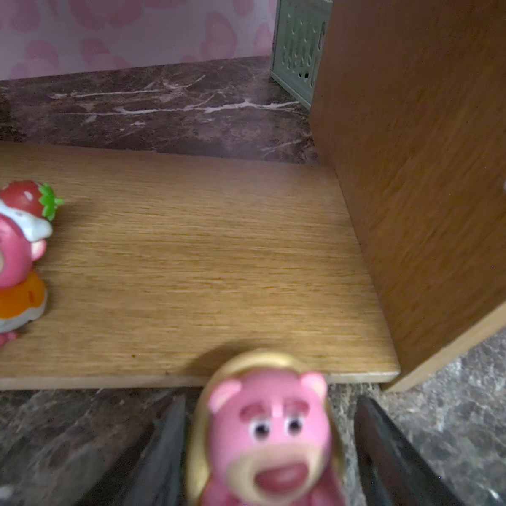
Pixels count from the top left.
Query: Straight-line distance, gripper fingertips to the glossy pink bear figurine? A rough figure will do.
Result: 2 centimetres
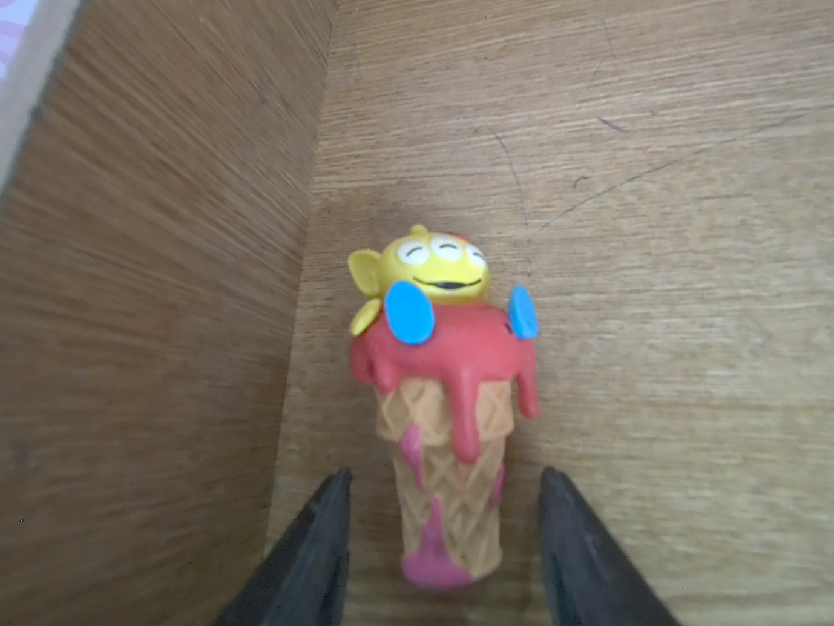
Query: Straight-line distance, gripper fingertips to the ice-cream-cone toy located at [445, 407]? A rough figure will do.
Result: 3 centimetres
